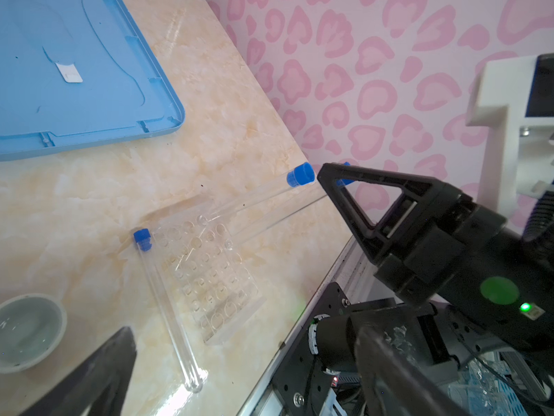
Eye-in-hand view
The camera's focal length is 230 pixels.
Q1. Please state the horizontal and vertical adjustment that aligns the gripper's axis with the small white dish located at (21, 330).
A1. Left: 6.4 inches / down: 2.6 inches.

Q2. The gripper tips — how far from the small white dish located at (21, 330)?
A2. Approximately 7.2 inches.

